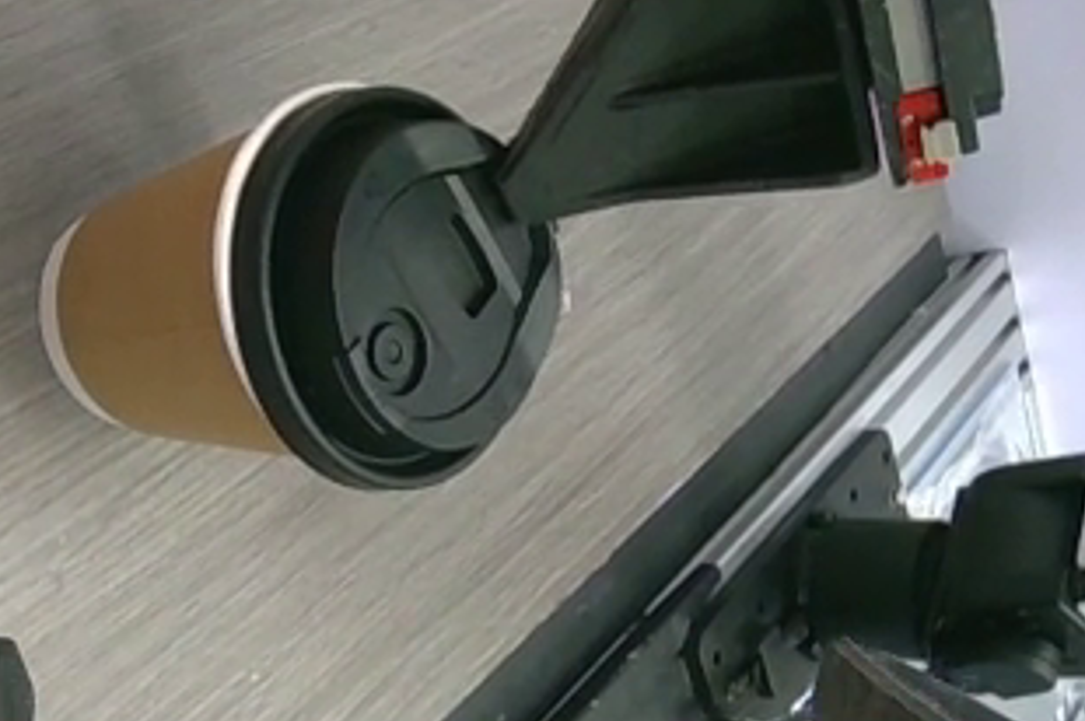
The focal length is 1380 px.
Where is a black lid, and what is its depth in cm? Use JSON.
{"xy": [393, 295], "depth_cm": 28.7}
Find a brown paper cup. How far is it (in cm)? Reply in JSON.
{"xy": [138, 285], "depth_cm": 30.8}
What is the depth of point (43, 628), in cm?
35.1
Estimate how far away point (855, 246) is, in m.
0.686
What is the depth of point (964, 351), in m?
0.782
